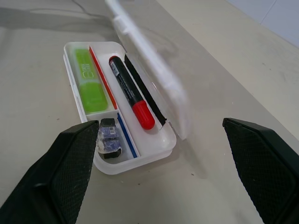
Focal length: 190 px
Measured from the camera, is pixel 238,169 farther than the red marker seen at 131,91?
no
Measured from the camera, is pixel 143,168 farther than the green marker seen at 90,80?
no
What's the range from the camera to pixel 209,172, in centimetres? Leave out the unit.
20.2
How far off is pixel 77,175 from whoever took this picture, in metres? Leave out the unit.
0.072
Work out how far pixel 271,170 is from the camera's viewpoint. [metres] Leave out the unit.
0.064
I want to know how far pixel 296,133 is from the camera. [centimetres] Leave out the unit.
27.8
